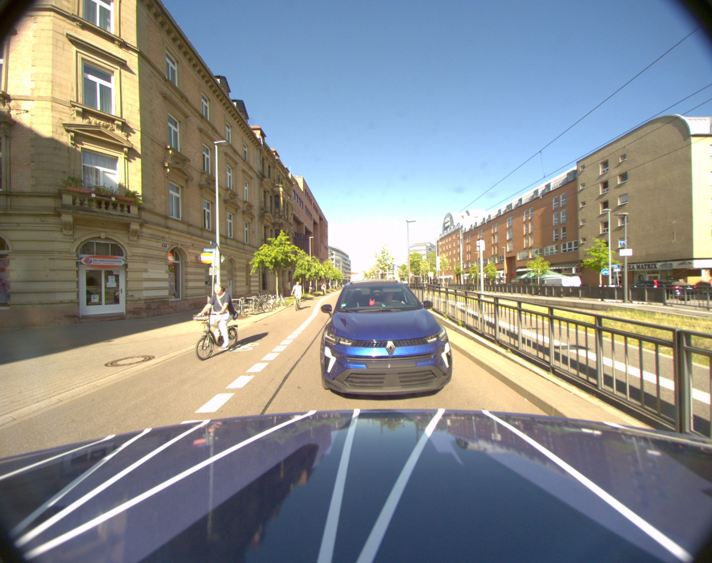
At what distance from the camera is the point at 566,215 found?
4162 cm

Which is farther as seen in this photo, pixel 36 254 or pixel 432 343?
pixel 36 254

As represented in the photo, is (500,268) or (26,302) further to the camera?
(500,268)

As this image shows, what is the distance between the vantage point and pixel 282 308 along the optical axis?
1852 cm

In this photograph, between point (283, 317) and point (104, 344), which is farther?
point (283, 317)

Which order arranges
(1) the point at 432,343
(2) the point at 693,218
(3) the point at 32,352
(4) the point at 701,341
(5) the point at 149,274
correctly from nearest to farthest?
1. (1) the point at 432,343
2. (4) the point at 701,341
3. (3) the point at 32,352
4. (5) the point at 149,274
5. (2) the point at 693,218

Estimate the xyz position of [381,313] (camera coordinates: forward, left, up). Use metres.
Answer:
(5.00, -0.47, -0.58)

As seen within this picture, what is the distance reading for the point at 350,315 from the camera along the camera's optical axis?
5.25m

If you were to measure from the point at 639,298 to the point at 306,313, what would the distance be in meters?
17.2

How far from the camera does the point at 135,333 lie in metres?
9.19

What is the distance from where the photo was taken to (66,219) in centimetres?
961

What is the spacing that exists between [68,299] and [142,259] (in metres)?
2.94

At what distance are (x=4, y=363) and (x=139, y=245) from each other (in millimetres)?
7087

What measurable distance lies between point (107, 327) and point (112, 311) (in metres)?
1.62

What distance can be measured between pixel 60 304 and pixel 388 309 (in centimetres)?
1350

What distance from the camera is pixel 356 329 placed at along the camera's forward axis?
11.3ft

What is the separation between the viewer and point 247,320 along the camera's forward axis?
39.6 feet

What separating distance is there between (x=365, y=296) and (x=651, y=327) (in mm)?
10423

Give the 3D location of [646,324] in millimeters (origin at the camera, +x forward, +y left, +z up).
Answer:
(8730, -10086, -1410)

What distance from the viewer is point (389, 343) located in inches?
117

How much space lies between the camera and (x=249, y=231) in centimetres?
2362

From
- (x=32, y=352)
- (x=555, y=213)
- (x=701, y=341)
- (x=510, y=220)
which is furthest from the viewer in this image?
(x=510, y=220)

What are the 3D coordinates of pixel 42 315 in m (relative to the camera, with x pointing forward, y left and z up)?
(9.81, 12.36, -1.23)
